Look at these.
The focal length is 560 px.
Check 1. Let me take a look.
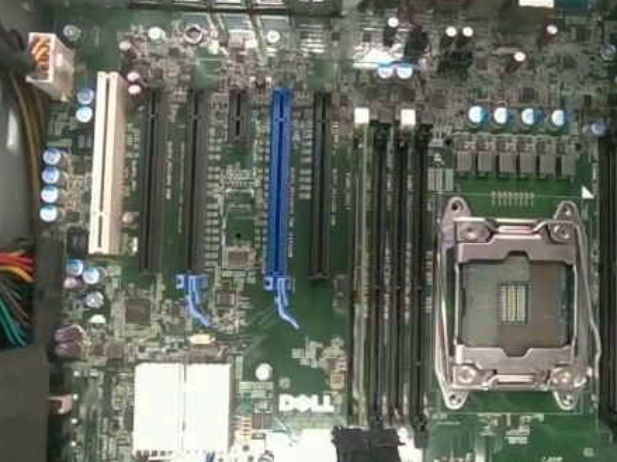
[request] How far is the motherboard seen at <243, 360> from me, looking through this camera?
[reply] 27.1 cm
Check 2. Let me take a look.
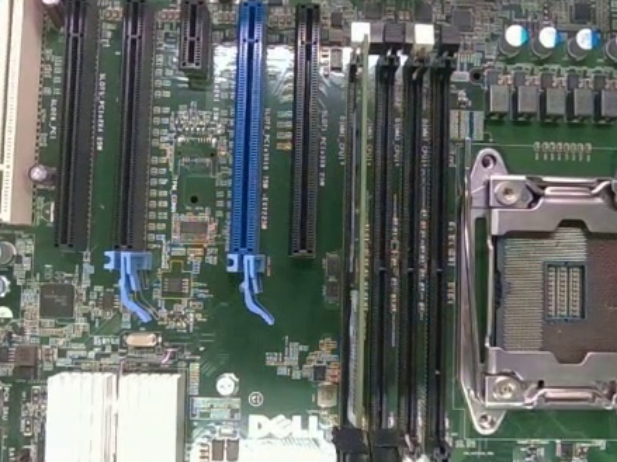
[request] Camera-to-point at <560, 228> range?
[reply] 19.7 cm
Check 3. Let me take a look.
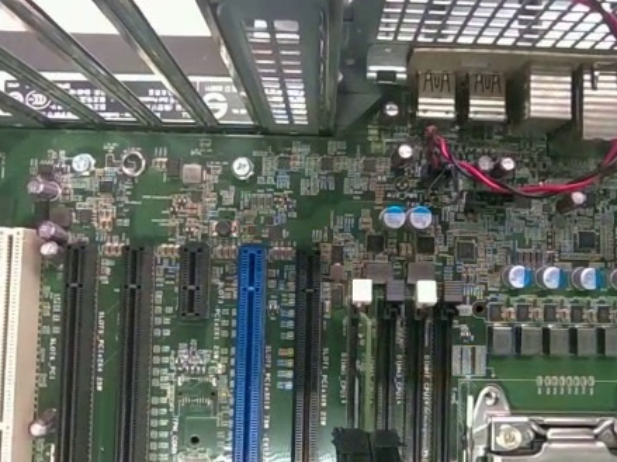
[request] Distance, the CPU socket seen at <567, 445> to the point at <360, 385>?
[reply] 7.7 cm
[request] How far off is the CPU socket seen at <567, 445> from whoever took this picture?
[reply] 19.1 cm
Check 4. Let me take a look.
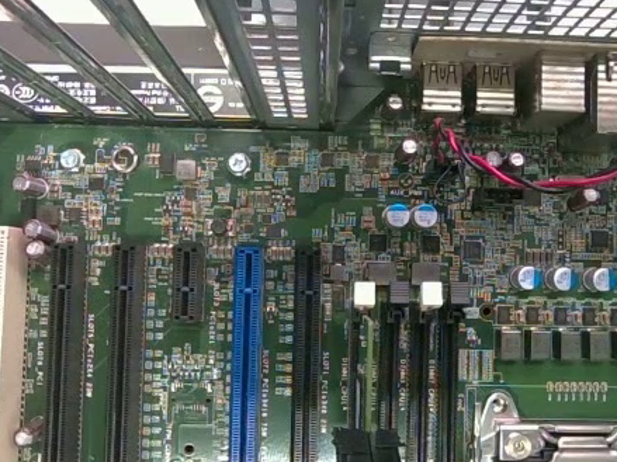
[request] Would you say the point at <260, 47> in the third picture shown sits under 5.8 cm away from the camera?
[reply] no
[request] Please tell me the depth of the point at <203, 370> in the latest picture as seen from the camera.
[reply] 19.4 cm
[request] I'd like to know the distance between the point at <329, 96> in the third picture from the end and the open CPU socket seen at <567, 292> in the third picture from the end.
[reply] 11.4 cm
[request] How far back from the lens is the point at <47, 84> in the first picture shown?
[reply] 26.5 cm
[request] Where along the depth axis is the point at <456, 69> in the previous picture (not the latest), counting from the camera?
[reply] 18.7 cm
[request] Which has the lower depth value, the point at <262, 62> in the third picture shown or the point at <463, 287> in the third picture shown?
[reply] the point at <262, 62> in the third picture shown
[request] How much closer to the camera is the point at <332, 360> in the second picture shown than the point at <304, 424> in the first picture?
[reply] 6.9 cm
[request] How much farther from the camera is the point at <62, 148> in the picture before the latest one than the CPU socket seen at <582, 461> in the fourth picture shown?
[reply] 2.9 cm
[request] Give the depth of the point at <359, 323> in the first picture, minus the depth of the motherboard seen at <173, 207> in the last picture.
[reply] 7.0 cm
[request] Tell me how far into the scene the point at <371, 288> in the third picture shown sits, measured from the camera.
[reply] 20.1 cm
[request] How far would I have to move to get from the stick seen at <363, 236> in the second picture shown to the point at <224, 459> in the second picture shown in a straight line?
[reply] 9.4 cm
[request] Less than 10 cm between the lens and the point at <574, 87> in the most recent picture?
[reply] no
